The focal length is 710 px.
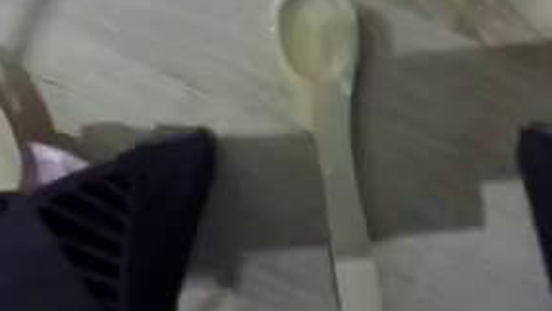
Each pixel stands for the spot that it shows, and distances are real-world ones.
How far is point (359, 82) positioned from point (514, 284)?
8.5 centimetres

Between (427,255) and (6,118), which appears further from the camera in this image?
(427,255)

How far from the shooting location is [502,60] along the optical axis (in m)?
0.200

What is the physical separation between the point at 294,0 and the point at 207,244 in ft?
0.260

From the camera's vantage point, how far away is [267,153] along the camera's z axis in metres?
0.212

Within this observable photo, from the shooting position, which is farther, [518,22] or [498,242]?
[498,242]

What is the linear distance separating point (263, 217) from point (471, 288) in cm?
7.1

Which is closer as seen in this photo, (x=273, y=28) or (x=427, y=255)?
(x=273, y=28)

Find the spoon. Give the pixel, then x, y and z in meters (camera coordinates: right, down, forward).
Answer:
(327,130), at (0.015, -0.007, 0.206)

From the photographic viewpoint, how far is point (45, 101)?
0.209 m

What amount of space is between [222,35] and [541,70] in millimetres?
94

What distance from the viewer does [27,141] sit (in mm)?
212

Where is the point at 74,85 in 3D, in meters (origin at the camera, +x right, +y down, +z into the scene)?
(-0.056, -0.020, 0.207)

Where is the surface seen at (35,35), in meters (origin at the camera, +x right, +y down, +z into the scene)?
(-0.066, -0.034, 0.203)

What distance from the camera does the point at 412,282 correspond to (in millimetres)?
225

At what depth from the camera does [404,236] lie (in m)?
0.220

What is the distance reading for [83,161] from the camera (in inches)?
8.11

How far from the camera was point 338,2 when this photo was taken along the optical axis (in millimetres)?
194
